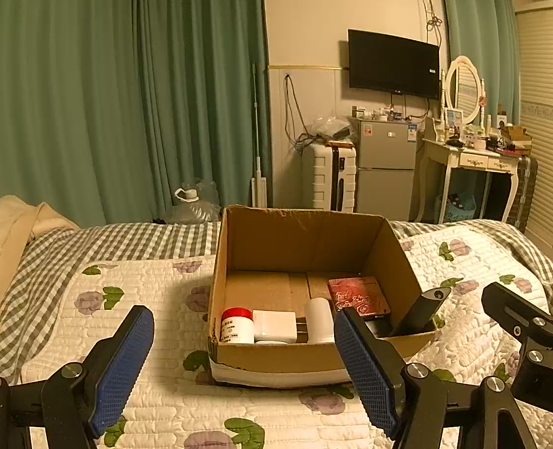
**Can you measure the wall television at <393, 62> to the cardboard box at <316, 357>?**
It's about 81.0 in.

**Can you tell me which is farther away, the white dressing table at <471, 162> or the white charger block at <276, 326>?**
the white dressing table

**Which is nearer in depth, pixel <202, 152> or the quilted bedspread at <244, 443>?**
It looks like the quilted bedspread at <244, 443> is nearer.

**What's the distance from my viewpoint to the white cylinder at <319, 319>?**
About 12.5 in.

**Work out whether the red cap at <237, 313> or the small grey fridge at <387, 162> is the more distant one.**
The small grey fridge is the farther one.

